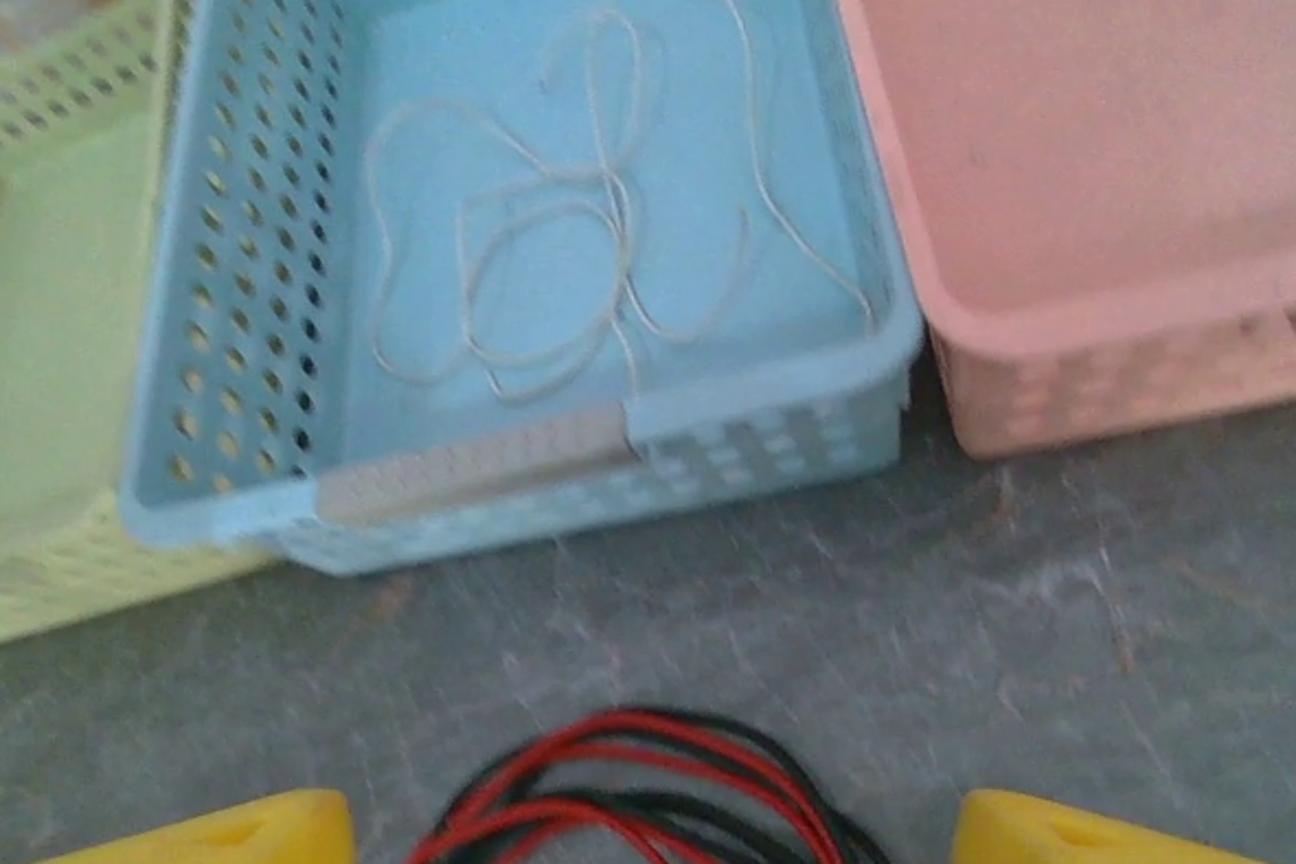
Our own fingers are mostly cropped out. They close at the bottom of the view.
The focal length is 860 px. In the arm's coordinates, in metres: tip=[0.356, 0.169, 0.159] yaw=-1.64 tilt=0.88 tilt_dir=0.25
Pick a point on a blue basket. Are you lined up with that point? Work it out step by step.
Blue basket: at (279, 439)
Spot straight below the gripper: (841, 834)
Offset right in the image ≈ -0.171 m
Offset up in the image ≈ 0.122 m
Image right, in the arm's axes = (cos(yaw), sin(yaw)) = (cos(-1.64), sin(-1.64)) = (-0.069, -0.998)
Image up, in the arm's axes = (-sin(yaw), cos(yaw)) = (0.998, -0.069)
Move = offset right · image right + offset up · image up = -0.171 · (-0.069, -0.998) + 0.122 · (0.998, -0.069) = (0.134, 0.162) m
New position = tip + move = (0.356, 0.169) + (0.134, 0.162) = (0.490, 0.331) m
Distance to move = √(0.134² + 0.162²) = 0.210 m
Lined up (within 0.02 m)? 0.210 ≥ 0.02, so no
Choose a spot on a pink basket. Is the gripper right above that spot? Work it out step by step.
Pink basket: at (1112, 163)
Spot straight below the gripper: (841, 834)
Offset right in the image ≈ 0.093 m
Offset up in the image ≈ 0.186 m
Image right, in the arm's axes = (cos(yaw), sin(yaw)) = (cos(-1.64), sin(-1.64)) = (-0.069, -0.998)
Image up, in the arm's axes = (-sin(yaw), cos(yaw)) = (0.998, -0.069)
Move = offset right · image right + offset up · image up = 0.093 · (-0.069, -0.998) + 0.186 · (0.998, -0.069) = (0.179, -0.106) m
New position = tip + move = (0.356, 0.169) + (0.179, -0.106) = (0.535, 0.063) m
Distance to move = √(0.179² + (-0.106)²) = 0.208 m
Lined up (within 0.02 m)? 0.208 ≥ 0.02, so no
